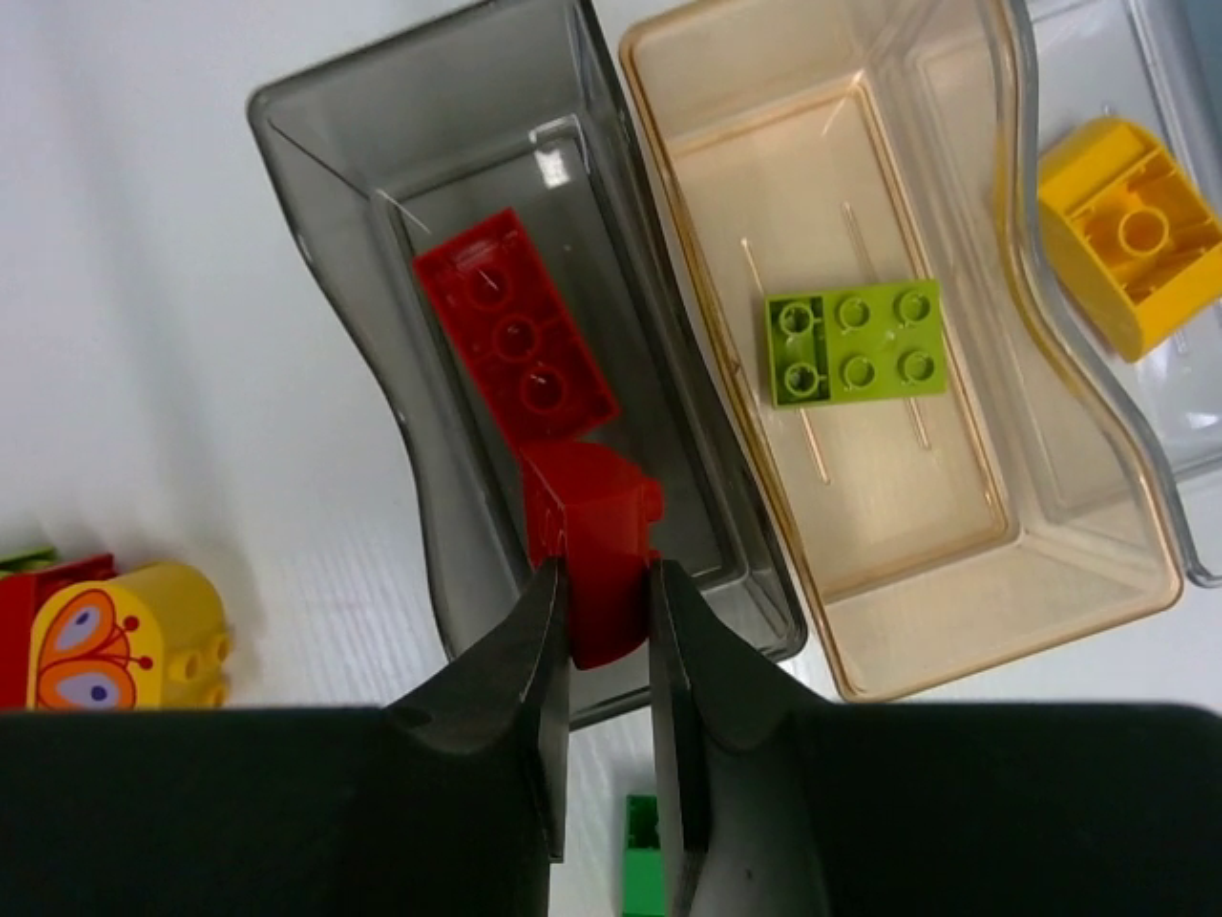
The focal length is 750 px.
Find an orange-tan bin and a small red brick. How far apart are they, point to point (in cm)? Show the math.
Orange-tan bin: at (915, 554), depth ≈ 23.1 cm
Small red brick: at (594, 507), depth ≈ 13.5 cm
Difference across the image ≈ 9.7 cm
Depth difference = 23.1 - 13.5 = 9.6 cm
Distance = √(difference across the image² + depth difference²) = √(9.7² + 9.6²) = 13.6 cm
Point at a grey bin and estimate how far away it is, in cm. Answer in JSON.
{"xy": [346, 174], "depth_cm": 20.4}
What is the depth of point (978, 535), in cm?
23.0
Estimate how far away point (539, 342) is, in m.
0.20
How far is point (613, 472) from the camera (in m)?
0.15
